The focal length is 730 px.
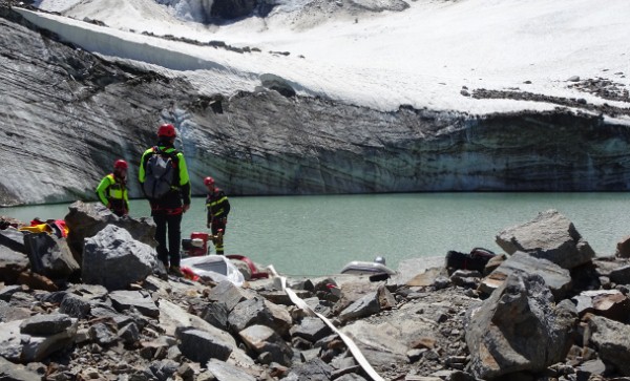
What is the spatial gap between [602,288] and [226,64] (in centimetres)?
1930

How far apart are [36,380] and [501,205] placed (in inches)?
656

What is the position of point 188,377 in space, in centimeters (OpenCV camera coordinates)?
(-62, 92, 360)

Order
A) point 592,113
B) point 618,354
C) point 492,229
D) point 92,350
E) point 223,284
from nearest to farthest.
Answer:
1. point 92,350
2. point 618,354
3. point 223,284
4. point 492,229
5. point 592,113

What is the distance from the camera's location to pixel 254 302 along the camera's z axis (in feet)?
15.9

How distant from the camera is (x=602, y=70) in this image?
32219 millimetres

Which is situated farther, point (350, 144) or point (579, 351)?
point (350, 144)

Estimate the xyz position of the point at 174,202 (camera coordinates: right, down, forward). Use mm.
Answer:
(-1180, 97, 6176)

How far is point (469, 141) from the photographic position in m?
23.7

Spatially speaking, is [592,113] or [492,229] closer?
[492,229]

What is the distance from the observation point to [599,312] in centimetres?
486

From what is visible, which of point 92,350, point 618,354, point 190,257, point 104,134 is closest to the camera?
point 92,350

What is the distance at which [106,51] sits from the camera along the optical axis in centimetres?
2188

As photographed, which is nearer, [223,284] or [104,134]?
[223,284]

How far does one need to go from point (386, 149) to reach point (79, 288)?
754 inches

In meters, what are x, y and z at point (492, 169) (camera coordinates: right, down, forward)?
(5.80, -0.68, 23.91)

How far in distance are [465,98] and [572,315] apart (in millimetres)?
21268

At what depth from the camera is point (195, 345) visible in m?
3.90

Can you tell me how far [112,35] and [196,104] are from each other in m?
3.37

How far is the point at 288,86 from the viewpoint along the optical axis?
77.7 feet

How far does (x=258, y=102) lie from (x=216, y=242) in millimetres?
14181

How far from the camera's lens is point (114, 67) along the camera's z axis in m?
21.5

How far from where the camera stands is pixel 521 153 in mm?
23953
